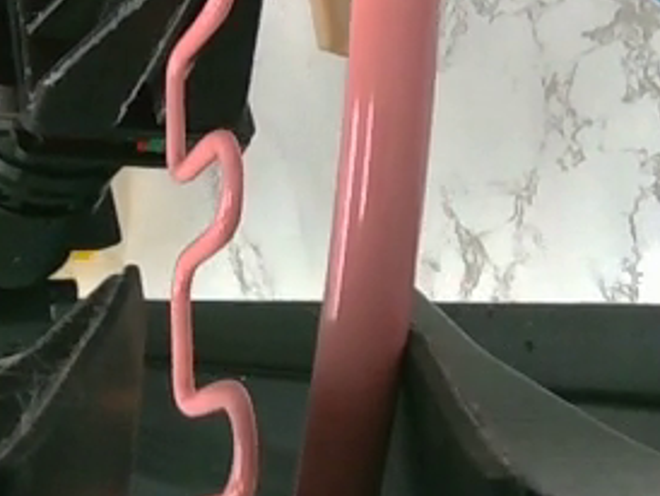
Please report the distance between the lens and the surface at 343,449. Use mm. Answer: 113
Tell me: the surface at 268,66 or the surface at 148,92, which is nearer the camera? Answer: surface at 148,92
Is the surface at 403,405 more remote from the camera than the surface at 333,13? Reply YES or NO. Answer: NO
